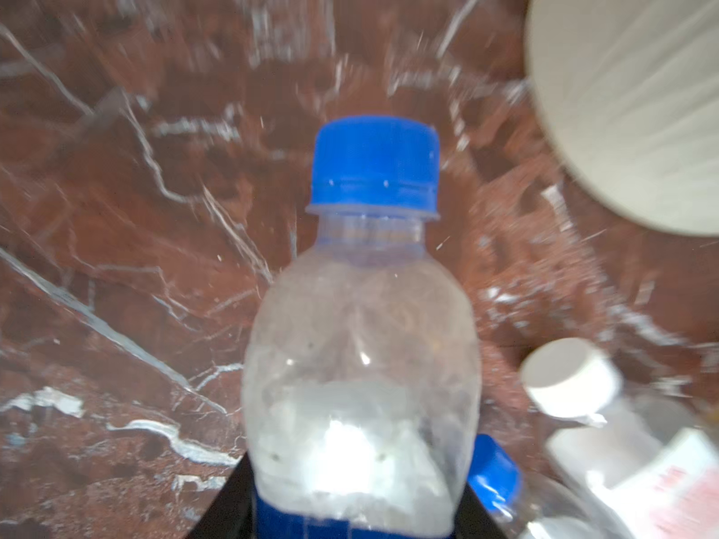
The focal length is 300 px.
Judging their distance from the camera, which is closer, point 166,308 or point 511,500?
point 511,500

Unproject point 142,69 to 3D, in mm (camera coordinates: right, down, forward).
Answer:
(-140, -120, 188)

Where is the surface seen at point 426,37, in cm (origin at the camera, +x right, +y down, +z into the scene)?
(4.2, -13.7, 19.2)

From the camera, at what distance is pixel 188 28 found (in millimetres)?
189

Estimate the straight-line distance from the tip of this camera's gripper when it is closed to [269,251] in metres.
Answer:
0.125

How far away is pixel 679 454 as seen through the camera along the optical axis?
0.485ft

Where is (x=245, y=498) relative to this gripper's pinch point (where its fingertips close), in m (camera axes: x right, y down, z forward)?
(-0.019, -0.005, -0.030)

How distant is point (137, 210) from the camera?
18.8 cm

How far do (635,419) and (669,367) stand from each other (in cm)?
7.5

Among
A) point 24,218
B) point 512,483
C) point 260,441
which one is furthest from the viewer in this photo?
point 24,218

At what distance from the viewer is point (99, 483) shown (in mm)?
187

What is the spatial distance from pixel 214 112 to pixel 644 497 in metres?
0.300

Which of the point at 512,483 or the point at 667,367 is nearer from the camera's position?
the point at 512,483

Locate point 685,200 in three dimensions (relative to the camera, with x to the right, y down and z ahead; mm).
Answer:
(159, -32, 156)

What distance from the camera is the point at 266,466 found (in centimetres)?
6.3

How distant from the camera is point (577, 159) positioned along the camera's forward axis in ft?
0.606

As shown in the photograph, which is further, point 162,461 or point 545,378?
point 162,461

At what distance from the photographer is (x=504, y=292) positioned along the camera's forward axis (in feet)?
0.634

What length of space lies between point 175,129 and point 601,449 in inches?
11.47

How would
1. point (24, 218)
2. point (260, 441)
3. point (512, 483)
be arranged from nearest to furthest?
point (260, 441)
point (512, 483)
point (24, 218)

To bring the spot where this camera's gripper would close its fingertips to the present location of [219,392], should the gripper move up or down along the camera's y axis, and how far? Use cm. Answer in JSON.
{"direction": "down", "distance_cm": 2.3}

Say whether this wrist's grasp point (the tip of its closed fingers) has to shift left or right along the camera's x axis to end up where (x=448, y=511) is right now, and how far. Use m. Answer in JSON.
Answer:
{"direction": "right", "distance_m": 0.023}

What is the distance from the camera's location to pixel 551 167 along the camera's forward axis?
0.194 meters

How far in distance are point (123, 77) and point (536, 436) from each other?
337 mm

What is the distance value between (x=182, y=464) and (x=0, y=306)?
15.2 centimetres

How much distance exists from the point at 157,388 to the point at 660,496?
0.273 metres

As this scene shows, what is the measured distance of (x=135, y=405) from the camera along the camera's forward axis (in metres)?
0.188
